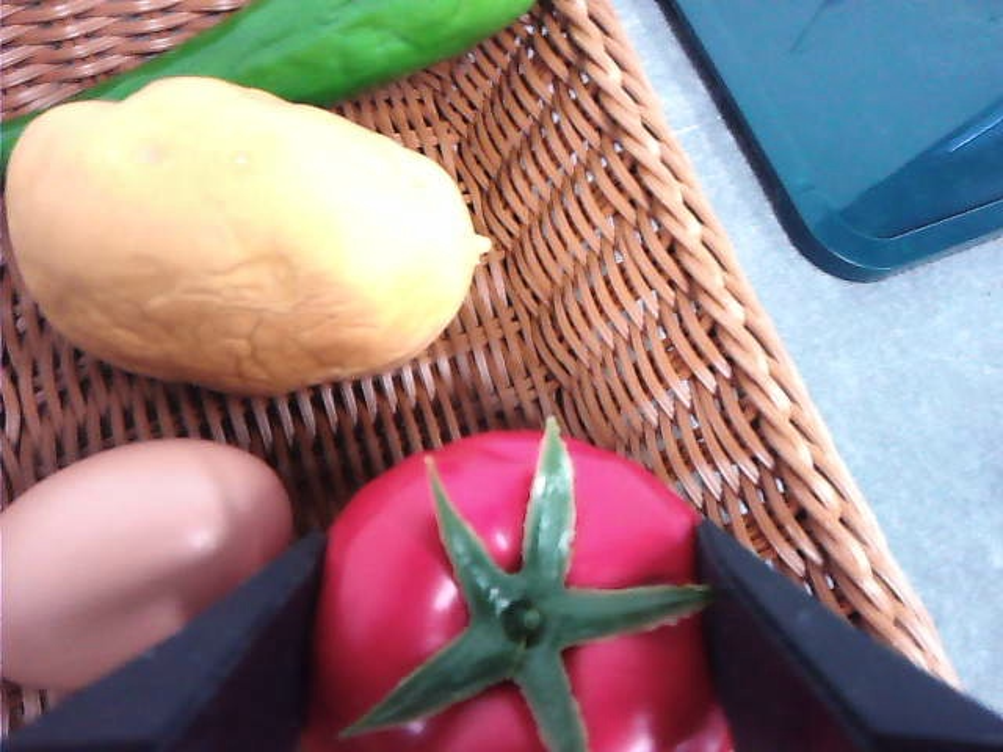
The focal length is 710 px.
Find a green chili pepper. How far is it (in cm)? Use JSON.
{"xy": [345, 38], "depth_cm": 17.4}
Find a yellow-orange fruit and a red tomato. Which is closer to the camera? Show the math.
Yellow-orange fruit: pixel (235, 235), depth ~ 13.7 cm
Red tomato: pixel (392, 603), depth ~ 9.1 cm
Compare the depths: 9.1 < 13.7
Closer to the camera: red tomato
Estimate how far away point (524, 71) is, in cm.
19.0
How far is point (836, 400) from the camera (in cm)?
22.3
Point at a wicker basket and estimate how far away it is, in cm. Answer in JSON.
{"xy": [673, 312], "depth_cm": 16.3}
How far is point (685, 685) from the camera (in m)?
0.10
